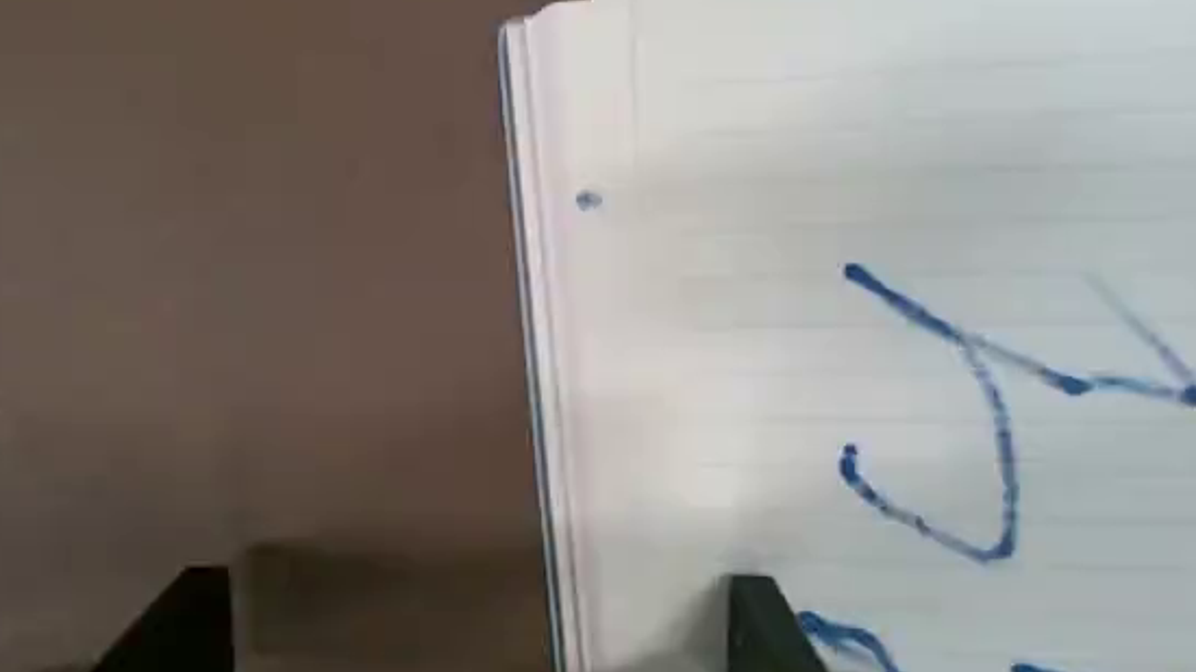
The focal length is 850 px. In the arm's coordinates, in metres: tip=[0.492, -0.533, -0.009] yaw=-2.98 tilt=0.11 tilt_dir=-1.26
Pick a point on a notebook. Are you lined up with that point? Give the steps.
Notebook: pixel (868, 188)
Going straight down, the gripper lands at: (483, 583)
Offset right in the image ≈ 0.064 m
Offset up in the image ≈ 0.071 m
Image right, in the arm's axes = (cos(yaw), sin(yaw)) = (cos(-2.98), sin(-2.98)) = (-0.987, -0.161)
Image up, in the arm's axes = (-sin(yaw), cos(yaw)) = (0.161, -0.987)
Move = offset right · image right + offset up · image up = 0.064 · (-0.987, -0.161) + 0.071 · (0.161, -0.987) = (-0.052, -0.080) m
New position = tip + move = (0.492, -0.533) + (-0.052, -0.080) = (0.440, -0.613) m
Distance to move = √((-0.052)² + (-0.080)²) = 0.095 m
Lined up (within 0.02 m)? 0.095 ≥ 0.02, so no
